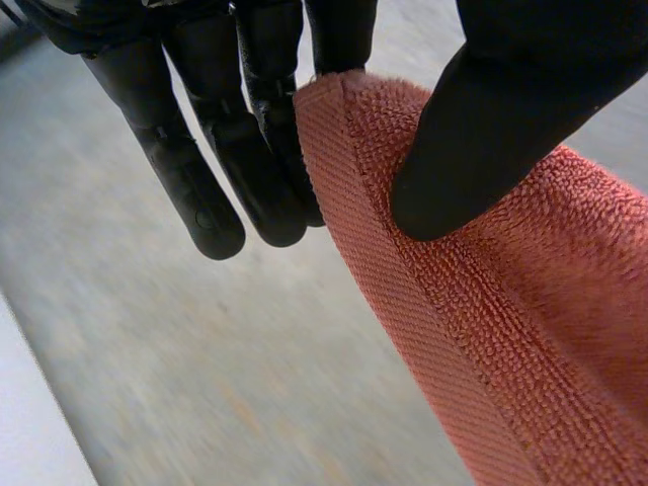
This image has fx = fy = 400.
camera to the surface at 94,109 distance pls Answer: 0.961 meters
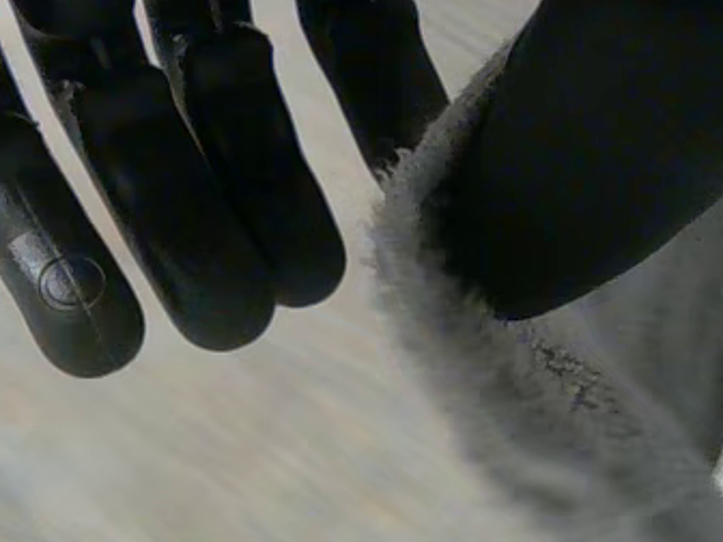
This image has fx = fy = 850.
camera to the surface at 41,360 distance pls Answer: 0.575 meters
